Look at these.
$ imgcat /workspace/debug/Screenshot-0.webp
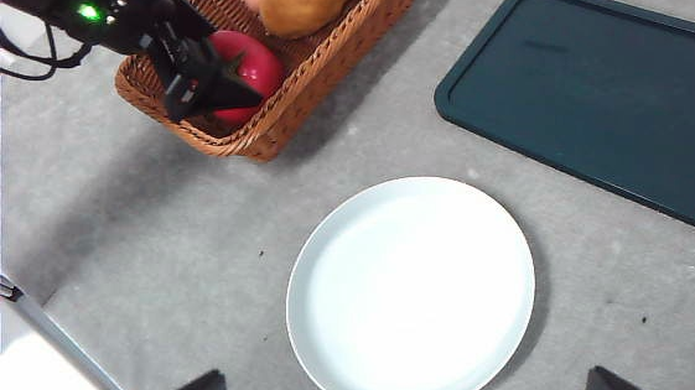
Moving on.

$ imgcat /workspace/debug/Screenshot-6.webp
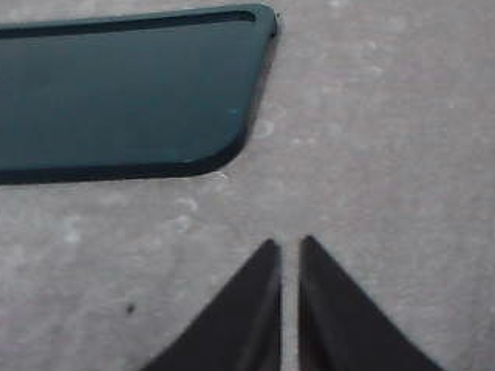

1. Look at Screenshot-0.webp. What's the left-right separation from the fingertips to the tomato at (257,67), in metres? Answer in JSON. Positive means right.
{"right_m": -0.131}
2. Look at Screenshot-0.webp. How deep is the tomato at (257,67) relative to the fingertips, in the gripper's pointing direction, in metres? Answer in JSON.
{"value_m": 0.415}
